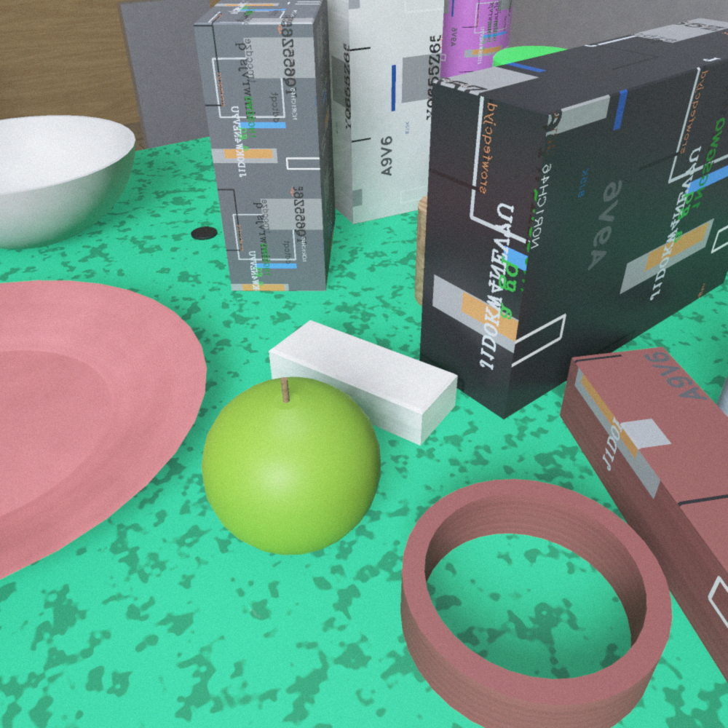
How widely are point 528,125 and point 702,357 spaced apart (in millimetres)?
197

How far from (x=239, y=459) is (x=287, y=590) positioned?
0.06 m

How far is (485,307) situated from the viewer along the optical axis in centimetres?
31.9

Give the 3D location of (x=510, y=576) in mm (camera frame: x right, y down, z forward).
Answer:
(58, 83, 268)

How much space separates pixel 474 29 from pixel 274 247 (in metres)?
0.24

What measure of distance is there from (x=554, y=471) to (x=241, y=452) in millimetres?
150

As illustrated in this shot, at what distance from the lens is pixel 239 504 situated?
0.798ft

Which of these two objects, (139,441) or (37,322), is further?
(37,322)

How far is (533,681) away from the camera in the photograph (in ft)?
0.69

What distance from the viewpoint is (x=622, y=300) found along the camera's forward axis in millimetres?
363

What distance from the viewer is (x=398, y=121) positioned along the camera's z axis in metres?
0.49

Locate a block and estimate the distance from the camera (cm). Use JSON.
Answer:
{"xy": [370, 378], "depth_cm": 33.3}

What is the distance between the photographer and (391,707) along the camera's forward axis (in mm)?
226

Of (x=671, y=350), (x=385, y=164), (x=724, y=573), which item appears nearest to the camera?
(x=724, y=573)

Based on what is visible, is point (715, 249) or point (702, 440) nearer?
point (702, 440)

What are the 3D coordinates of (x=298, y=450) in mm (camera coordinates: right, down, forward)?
(-23, 30, 240)

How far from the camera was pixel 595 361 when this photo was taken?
1.043 feet

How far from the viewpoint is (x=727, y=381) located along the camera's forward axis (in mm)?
320
